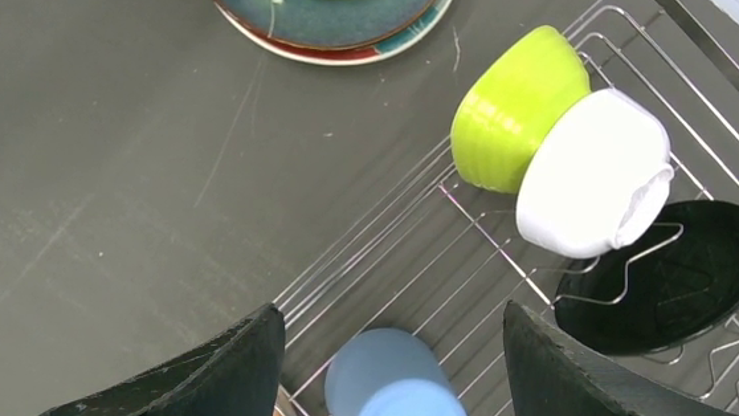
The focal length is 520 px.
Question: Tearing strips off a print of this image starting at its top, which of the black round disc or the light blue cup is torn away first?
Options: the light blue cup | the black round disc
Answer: the black round disc

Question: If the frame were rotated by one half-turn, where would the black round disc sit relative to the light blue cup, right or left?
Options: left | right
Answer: left

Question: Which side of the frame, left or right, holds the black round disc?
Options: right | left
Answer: right

